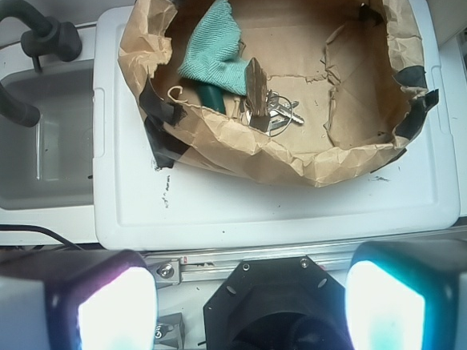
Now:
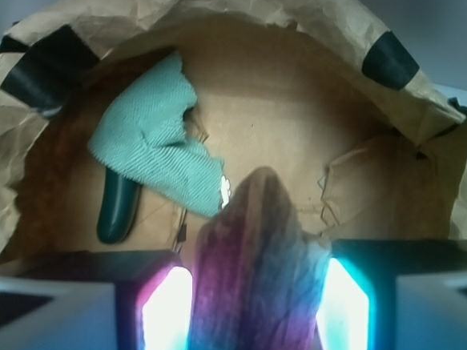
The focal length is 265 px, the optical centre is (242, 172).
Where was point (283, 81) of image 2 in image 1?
[285, 3]
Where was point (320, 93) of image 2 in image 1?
[309, 6]
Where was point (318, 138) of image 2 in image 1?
[314, 34]
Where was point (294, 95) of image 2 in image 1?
[293, 11]
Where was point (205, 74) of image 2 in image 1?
[237, 8]
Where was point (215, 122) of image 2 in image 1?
[248, 37]
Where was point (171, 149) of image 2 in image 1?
[227, 47]
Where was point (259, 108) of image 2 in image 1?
[273, 23]
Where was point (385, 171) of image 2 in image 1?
[362, 44]
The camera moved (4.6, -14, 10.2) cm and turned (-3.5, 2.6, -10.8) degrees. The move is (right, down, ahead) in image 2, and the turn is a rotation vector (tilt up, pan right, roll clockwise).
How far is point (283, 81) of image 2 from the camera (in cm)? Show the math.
In image 1: (285, 3)
Lens distortion: too large to triangulate
Estimated depth ≈ 19.3 cm
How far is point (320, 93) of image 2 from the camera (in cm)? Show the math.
In image 1: (309, 6)
Lens distortion: too large to triangulate
Estimated depth ≈ 19.5 cm
